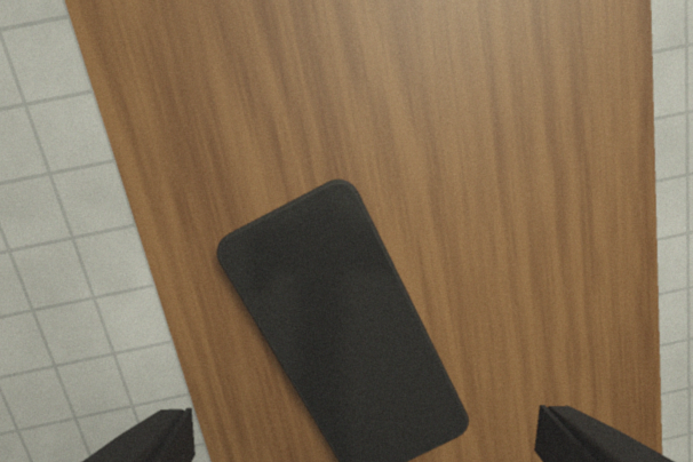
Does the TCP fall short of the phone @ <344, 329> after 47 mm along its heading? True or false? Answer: True.
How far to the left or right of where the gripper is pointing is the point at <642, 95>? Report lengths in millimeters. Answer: 136 mm to the right.
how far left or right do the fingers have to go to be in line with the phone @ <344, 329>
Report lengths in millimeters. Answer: 4 mm to the left.
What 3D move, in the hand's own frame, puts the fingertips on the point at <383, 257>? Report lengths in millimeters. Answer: 14 mm to the right / 34 mm up / 87 mm forward.
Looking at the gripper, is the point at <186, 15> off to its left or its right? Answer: Left.
